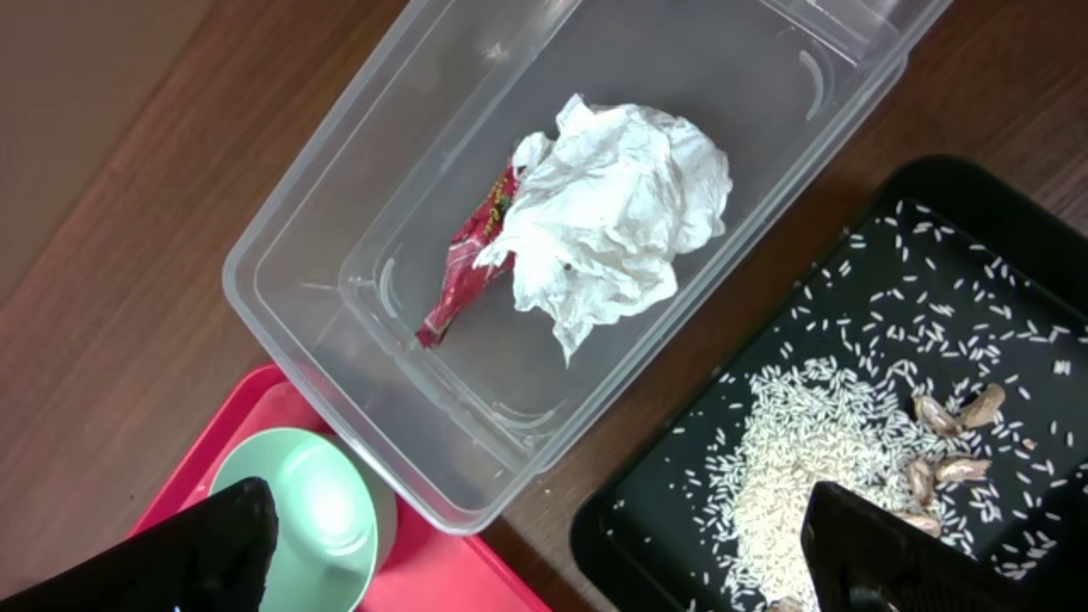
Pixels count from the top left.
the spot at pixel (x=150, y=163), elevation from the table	0 cm
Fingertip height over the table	23 cm
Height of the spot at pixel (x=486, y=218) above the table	2 cm
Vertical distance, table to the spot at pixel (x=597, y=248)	3 cm
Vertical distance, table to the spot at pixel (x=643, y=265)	3 cm
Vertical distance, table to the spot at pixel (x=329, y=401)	10 cm
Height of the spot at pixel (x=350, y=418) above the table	10 cm
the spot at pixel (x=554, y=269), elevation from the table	3 cm
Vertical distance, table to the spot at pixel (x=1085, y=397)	0 cm
